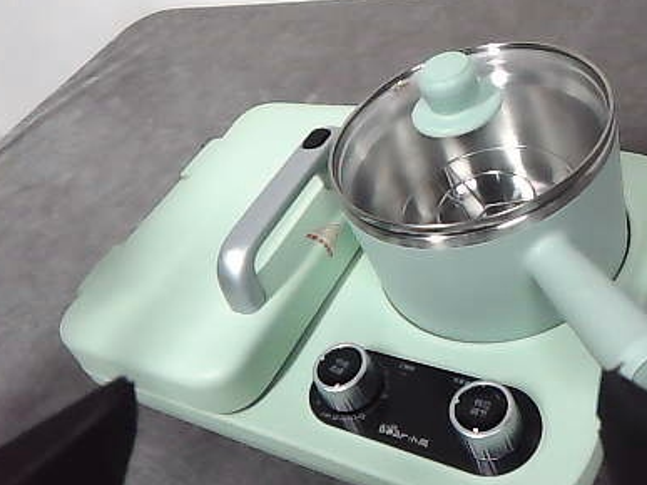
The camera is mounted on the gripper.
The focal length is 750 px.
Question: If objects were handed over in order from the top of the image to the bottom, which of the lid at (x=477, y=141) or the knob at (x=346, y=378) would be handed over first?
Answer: The lid.

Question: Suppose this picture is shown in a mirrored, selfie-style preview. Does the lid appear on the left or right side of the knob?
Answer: Left.

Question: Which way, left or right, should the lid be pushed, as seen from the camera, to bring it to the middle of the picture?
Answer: Left.

